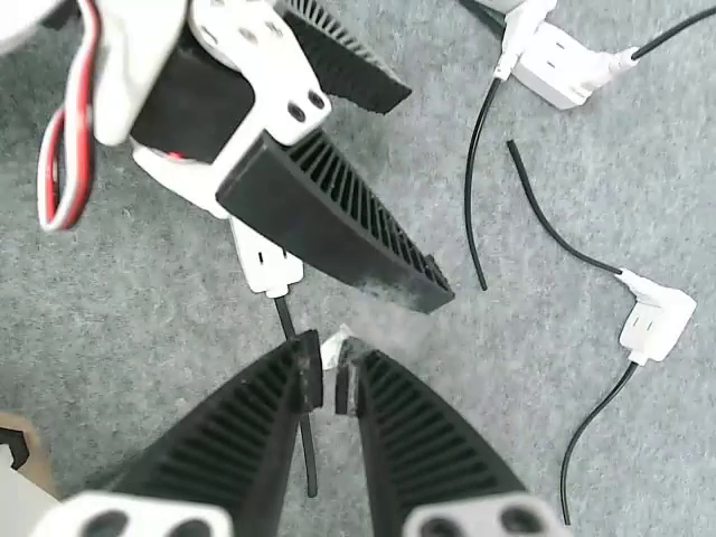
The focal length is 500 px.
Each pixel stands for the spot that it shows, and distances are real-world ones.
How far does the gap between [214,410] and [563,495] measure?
351 mm

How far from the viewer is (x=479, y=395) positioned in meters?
0.332

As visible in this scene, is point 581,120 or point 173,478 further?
point 581,120

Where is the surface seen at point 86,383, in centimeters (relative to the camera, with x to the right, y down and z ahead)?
(-13.7, 5.6, 24.7)

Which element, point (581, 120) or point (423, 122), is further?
point (581, 120)

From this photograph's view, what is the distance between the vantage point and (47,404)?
242 mm

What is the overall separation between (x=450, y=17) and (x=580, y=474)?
0.328 metres

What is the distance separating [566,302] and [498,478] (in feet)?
0.939

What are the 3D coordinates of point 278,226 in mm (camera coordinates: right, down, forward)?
(-23, -11, 129)

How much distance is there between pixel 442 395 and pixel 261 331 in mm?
125

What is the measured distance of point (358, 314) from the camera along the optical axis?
292 millimetres

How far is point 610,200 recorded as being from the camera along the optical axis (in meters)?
0.346

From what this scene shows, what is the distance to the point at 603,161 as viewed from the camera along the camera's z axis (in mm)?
338

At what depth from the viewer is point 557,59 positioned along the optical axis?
289 mm

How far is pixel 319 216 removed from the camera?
12.7 centimetres

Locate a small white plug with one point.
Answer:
[333,349]

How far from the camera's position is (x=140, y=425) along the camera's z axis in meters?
0.259

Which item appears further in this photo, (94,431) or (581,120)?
(581,120)
